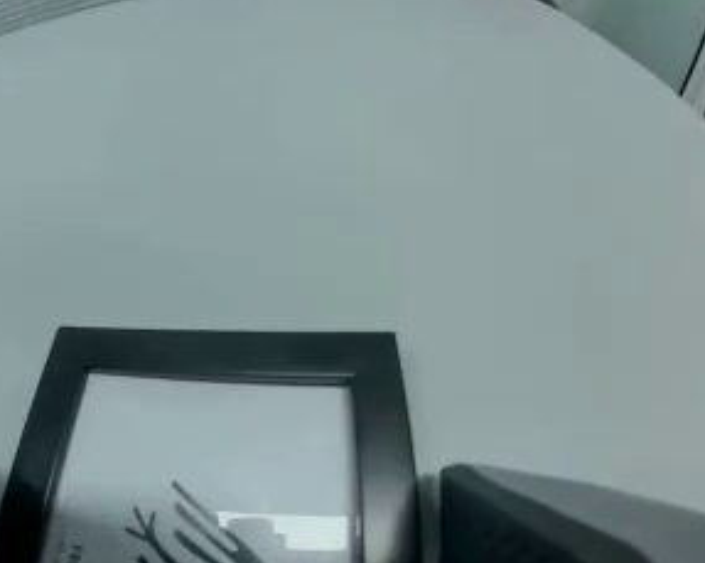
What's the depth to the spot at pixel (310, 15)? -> 365 mm
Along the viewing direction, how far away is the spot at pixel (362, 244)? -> 167 mm
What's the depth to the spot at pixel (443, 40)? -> 355 mm
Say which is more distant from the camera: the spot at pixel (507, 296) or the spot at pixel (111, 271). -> The spot at pixel (507, 296)
